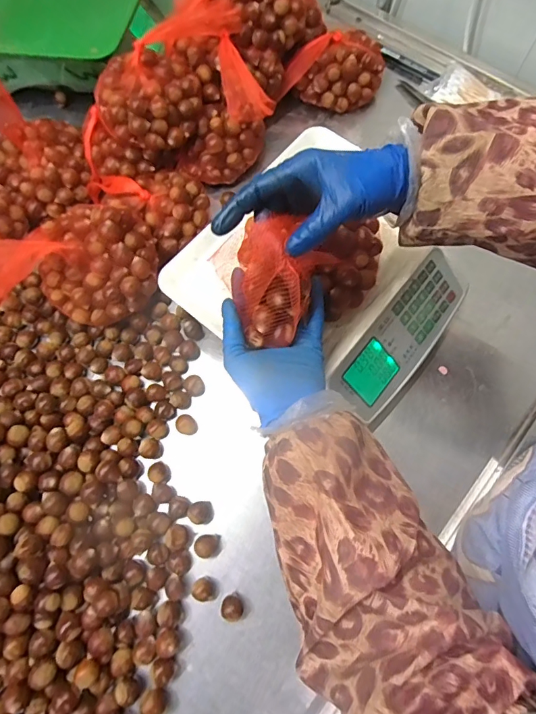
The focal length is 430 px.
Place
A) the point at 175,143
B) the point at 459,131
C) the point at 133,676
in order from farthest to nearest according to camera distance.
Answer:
the point at 175,143
the point at 133,676
the point at 459,131

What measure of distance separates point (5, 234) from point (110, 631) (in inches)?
18.04

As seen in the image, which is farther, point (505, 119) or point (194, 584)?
point (194, 584)

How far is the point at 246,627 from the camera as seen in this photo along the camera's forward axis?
434mm

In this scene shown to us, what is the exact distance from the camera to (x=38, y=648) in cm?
40.8

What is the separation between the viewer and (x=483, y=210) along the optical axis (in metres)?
0.291

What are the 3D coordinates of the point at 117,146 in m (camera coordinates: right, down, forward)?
(-0.190, -0.267, 0.530)

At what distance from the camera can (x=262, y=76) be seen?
1.789ft

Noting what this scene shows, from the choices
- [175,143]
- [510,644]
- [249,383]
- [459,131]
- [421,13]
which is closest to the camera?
[510,644]

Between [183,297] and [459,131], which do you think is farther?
[183,297]

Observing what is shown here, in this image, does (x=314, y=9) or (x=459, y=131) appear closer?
(x=459, y=131)

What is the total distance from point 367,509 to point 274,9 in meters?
0.590

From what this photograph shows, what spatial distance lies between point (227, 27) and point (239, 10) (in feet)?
0.076

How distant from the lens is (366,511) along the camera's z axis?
0.290 m

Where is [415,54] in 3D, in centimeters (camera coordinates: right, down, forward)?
(23.6, -48.4, 65.6)

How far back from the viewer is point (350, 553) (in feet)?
0.873

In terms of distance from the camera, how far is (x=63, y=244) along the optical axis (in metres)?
0.461

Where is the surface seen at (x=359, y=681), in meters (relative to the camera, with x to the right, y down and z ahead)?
(0.052, 0.185, 0.251)

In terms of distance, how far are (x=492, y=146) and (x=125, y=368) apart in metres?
0.427

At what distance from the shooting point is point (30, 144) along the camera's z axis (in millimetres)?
540

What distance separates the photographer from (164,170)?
0.552m

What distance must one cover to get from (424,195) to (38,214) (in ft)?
1.610

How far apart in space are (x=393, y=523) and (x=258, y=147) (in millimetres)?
491
